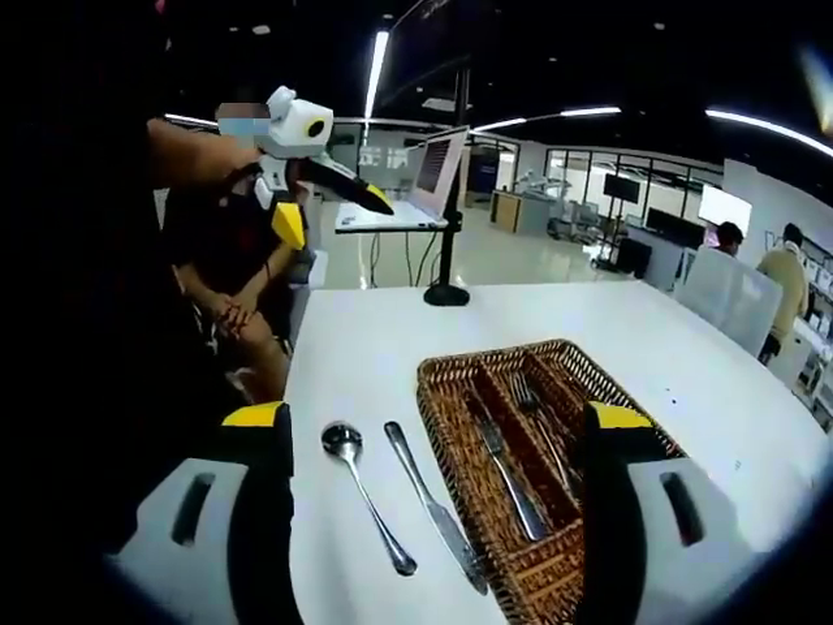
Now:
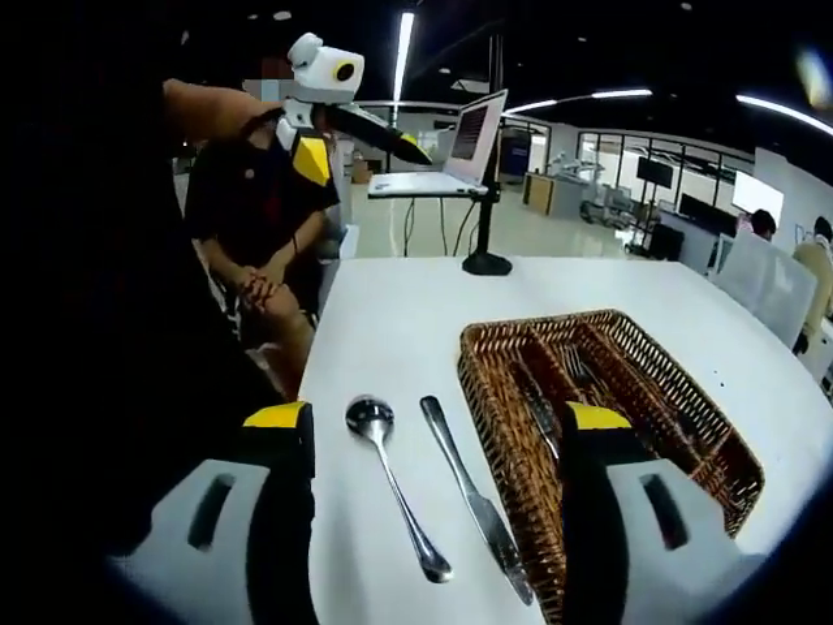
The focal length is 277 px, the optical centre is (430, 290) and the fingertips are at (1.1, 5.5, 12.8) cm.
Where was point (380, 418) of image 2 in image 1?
[351, 441]
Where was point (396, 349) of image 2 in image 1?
[363, 378]
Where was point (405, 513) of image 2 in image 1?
[376, 521]
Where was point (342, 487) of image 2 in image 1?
[322, 503]
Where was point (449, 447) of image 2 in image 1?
[410, 464]
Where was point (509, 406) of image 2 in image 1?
[461, 429]
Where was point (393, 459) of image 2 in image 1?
[364, 476]
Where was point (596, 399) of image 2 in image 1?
[542, 422]
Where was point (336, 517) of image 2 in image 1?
[318, 527]
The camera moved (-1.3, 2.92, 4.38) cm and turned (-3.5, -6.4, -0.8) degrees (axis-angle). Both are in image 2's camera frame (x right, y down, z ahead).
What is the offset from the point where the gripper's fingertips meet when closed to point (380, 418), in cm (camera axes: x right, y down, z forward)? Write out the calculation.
In image 1: (351, 441)
Lens distortion: too large to triangulate
Estimated depth: about 25.5 cm
Right of the camera: about -5.1 cm
Down from the camera: about 13.0 cm
From the fingertips = (right, down, depth) - fingertips = (-5.1, 13.0, 25.5) - (1.1, 5.5, 12.8) = (-6.2, 7.5, 12.7) cm
If I closed now, would that point be between the fingertips? no
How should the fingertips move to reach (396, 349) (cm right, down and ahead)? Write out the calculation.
In image 1: (363, 378)
Lens distortion: small
With the camera's turn undone = (363, 378) rotated by (3.5, 6.4, 0.8) degrees = (395, 357)
Parallax in y = 357 - 349 = 8 px, too small to triangulate
Estimated depth: about 37.4 cm
Right of the camera: about -4.8 cm
Down from the camera: about 8.2 cm
From the fingertips = (right, down, depth) - fingertips = (-4.8, 8.2, 37.4) - (1.1, 5.5, 12.8) = (-5.9, 2.7, 24.6) cm
If I closed now, would that point be between the fingertips? no
